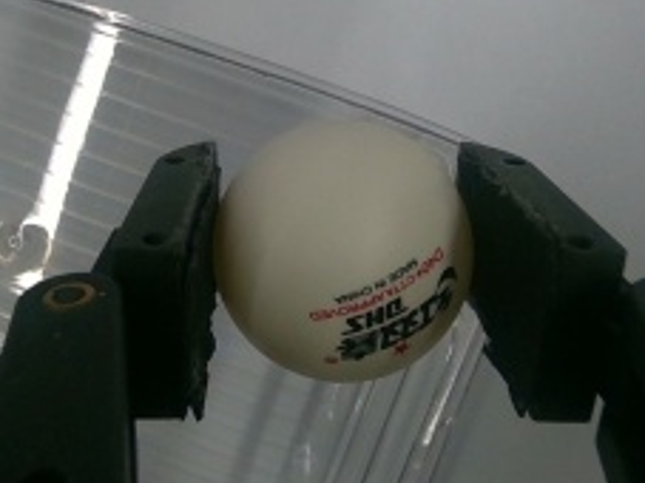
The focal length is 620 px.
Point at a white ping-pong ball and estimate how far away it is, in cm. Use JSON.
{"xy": [336, 251], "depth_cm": 7.7}
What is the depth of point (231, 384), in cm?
21.4
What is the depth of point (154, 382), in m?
0.07
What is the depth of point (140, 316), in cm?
7.3
